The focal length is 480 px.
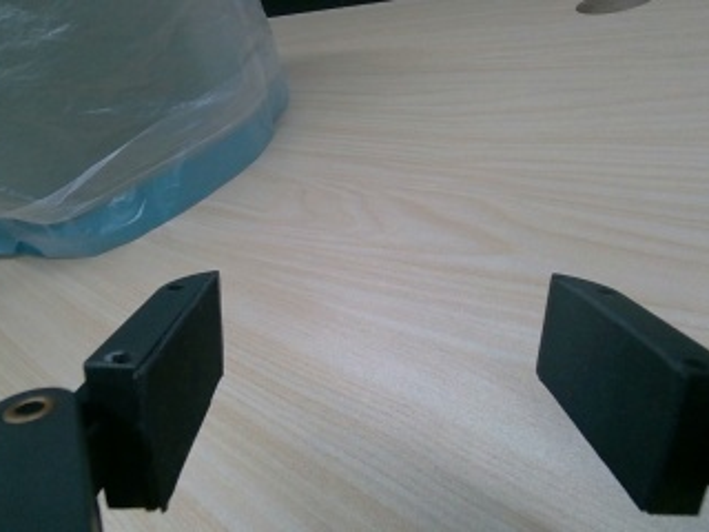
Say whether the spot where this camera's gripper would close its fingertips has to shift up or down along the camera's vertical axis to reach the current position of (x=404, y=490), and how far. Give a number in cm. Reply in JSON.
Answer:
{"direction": "down", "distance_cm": 5.3}

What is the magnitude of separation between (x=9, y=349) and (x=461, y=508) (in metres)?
0.220

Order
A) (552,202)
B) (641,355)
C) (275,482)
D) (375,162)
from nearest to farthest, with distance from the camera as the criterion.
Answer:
(641,355) < (275,482) < (552,202) < (375,162)

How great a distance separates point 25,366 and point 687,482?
0.796ft

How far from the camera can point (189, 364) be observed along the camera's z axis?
8.0cm

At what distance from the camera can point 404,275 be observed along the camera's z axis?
19.1 centimetres

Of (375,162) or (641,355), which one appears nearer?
(641,355)

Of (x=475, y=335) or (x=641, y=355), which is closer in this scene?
(x=641, y=355)

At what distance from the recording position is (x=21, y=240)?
0.937ft

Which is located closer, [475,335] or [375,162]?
[475,335]

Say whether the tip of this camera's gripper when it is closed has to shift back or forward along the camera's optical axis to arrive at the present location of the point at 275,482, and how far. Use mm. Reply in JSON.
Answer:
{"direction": "forward", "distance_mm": 27}

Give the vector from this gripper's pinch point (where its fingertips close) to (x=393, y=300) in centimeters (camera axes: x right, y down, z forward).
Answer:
(1.1, 0.7, 7.0)

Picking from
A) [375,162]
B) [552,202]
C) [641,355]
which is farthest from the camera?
[375,162]

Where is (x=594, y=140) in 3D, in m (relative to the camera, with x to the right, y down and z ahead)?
(0.111, -0.058, 0.227)

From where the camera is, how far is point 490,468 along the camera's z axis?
0.127 meters

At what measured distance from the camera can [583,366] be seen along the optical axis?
8.6 cm

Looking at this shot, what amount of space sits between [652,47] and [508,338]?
229 mm

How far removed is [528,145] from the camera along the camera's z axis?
239mm

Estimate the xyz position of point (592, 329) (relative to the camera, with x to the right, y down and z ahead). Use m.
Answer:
(0.040, 0.011, 0.084)

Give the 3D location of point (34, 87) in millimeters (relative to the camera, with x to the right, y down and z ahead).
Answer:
(-159, -89, 231)

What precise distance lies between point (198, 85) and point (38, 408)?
25.0 cm

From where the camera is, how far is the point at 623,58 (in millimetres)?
280

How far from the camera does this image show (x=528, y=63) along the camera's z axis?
310mm

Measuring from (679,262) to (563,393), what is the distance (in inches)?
3.92

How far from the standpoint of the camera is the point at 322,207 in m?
0.246

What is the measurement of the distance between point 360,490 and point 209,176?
8.57 inches

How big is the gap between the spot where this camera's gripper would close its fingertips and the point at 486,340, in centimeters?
6.2
